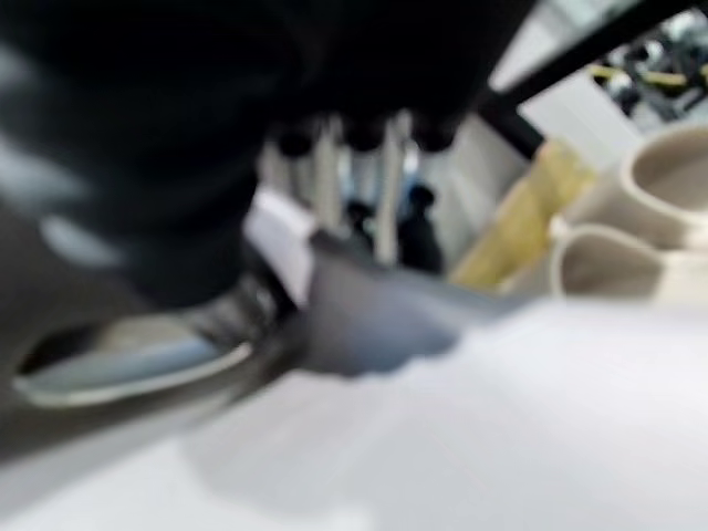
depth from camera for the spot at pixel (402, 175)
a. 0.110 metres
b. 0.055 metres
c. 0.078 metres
a
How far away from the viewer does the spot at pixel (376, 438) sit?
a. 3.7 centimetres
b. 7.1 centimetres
b
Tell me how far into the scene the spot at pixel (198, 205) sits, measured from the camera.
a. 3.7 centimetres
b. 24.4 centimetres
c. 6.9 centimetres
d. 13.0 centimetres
c
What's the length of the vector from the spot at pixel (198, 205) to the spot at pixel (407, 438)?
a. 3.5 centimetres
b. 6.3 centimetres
b
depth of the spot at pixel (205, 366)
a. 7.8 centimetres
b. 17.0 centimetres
b
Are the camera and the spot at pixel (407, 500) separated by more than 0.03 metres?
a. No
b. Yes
b
